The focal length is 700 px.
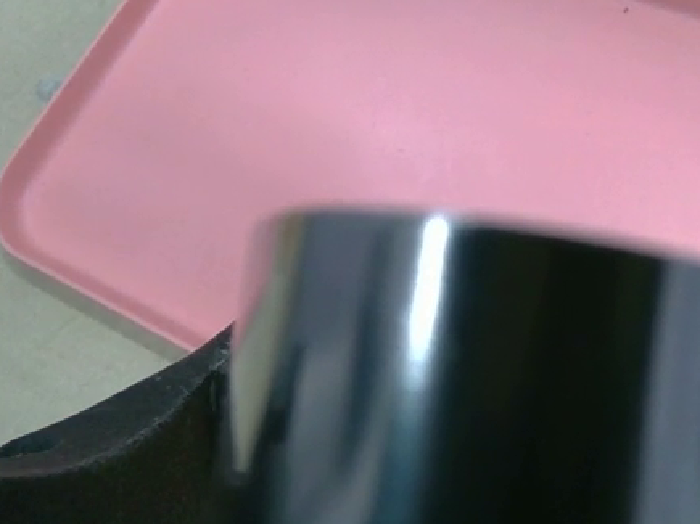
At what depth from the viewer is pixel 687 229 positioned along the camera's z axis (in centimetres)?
24.9

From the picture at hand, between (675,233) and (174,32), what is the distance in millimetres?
240

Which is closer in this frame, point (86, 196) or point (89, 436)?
point (89, 436)

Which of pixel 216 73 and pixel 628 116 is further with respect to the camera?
pixel 216 73

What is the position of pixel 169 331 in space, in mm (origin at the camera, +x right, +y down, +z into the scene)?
(-70, 27, 285)

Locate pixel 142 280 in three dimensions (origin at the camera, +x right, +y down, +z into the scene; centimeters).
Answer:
(-8.4, 0.7, 29.6)

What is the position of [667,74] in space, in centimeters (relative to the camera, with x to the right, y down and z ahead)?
(12.9, -7.6, 27.0)

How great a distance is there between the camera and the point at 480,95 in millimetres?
286

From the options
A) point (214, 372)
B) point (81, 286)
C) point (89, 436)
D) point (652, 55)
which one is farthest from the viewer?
point (81, 286)

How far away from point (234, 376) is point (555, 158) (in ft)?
0.660

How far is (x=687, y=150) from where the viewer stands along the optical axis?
10.16 inches

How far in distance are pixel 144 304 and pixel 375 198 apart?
0.103 metres

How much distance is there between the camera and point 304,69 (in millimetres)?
311

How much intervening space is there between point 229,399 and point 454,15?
248 mm

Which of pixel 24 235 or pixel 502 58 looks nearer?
pixel 502 58

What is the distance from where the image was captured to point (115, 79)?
1.092 feet

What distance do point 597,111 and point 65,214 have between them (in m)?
0.230

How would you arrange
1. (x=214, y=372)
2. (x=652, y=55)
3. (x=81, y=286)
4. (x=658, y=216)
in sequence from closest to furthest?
(x=214, y=372), (x=658, y=216), (x=652, y=55), (x=81, y=286)

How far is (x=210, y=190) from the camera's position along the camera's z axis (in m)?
0.302

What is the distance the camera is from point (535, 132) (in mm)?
275

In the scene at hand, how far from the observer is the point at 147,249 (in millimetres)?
300

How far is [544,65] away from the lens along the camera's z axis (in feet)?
0.932

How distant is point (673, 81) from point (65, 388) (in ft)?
0.894
